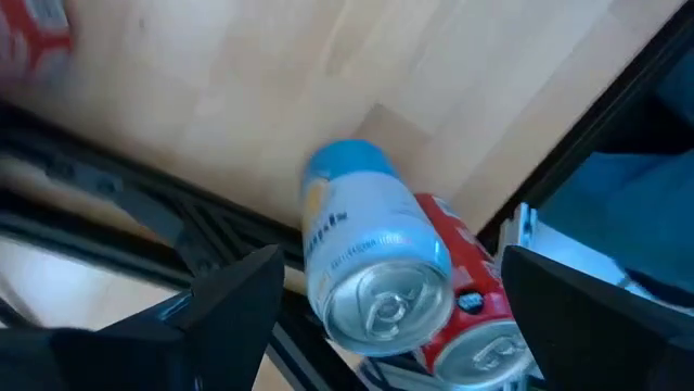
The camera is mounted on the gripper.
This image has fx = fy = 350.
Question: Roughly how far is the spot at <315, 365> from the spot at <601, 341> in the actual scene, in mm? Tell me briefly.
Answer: The distance from the spot at <315, 365> to the spot at <601, 341> is 133 mm.

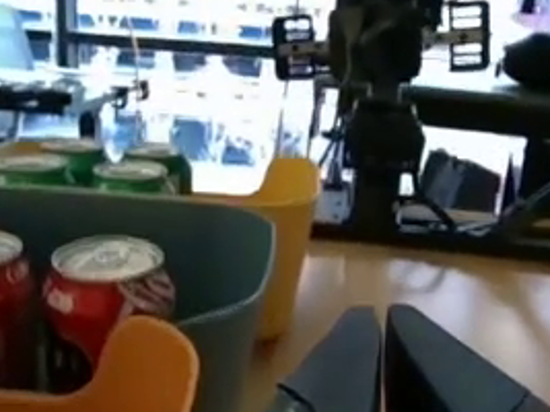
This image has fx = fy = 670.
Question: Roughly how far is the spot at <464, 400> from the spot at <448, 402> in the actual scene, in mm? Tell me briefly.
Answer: The distance from the spot at <464, 400> to the spot at <448, 402> is 2 mm.

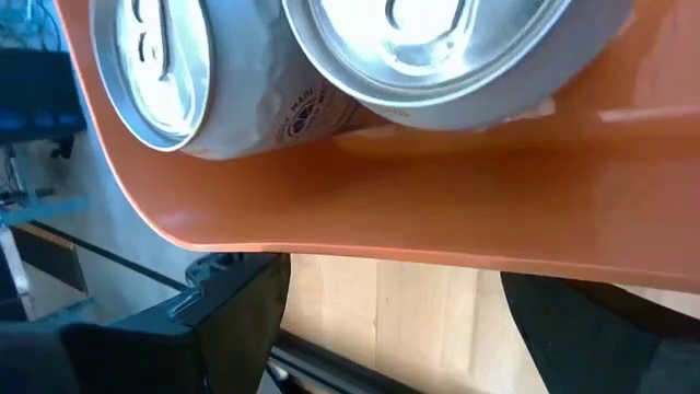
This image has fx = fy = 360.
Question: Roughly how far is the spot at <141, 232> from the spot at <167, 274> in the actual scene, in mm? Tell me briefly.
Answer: The distance from the spot at <141, 232> to the spot at <167, 274> is 303 mm.

